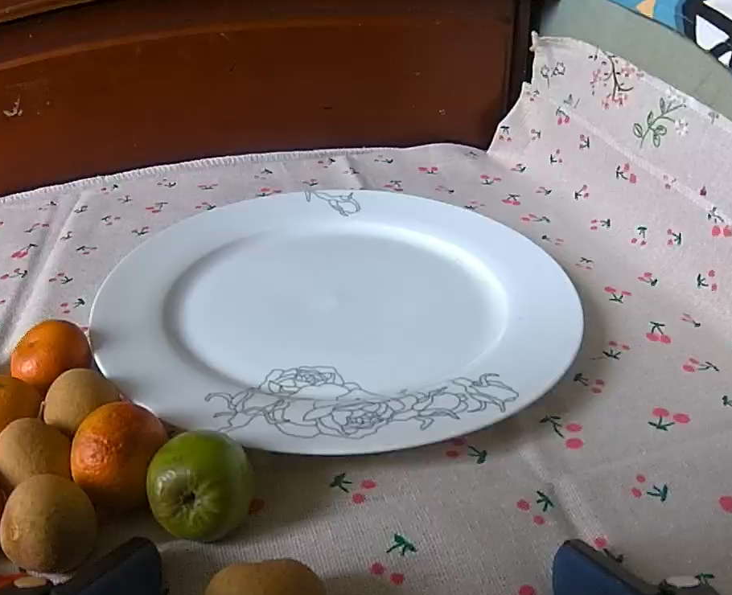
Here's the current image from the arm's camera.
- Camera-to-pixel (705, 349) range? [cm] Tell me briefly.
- Looks like 23.9 centimeters.
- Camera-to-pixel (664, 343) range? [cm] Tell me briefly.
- Looks like 24.3 centimeters.
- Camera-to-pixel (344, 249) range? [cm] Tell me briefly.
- Looks like 29.8 centimeters.
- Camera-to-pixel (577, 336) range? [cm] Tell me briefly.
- Looks like 21.7 centimeters.
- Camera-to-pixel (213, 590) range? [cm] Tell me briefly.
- Looks like 11.5 centimeters.
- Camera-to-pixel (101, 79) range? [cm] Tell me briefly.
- Looks like 37.2 centimeters.
